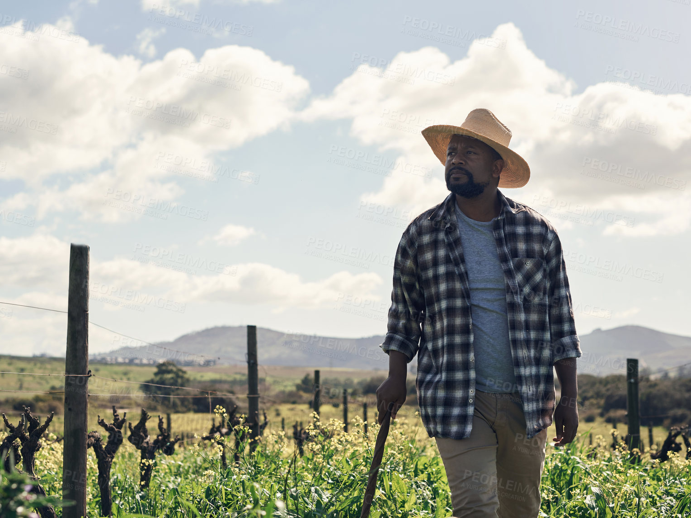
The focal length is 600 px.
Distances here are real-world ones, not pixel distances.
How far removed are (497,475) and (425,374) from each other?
0.75 m

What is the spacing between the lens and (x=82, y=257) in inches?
198

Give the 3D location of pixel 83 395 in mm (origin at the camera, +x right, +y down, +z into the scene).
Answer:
(-2075, 1087, 4858)

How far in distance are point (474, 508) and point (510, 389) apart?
0.67 m

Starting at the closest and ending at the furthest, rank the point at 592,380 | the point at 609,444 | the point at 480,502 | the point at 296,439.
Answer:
the point at 480,502
the point at 296,439
the point at 609,444
the point at 592,380

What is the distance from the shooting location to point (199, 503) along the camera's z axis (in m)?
4.21

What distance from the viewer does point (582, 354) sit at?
12.0ft

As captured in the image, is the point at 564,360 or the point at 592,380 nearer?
the point at 564,360

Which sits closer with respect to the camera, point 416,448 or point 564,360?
point 564,360

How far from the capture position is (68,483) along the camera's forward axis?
4782 mm

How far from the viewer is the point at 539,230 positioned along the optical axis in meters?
3.68

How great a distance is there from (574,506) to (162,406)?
42.7m

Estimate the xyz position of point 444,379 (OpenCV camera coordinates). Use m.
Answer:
(0.53, 0.65, 3.25)

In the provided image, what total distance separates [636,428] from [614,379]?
1735 inches

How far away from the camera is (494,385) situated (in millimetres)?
3294

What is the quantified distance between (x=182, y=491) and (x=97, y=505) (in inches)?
54.1

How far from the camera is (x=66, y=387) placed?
479 cm

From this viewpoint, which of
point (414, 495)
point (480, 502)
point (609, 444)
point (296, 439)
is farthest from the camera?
point (609, 444)

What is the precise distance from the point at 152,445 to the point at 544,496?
13.4 feet

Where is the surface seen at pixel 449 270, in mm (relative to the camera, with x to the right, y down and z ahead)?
(595, 65, 3438)

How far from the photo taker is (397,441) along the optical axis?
5.62 m

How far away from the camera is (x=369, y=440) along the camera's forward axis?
543 centimetres

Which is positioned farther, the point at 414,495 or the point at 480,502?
the point at 414,495
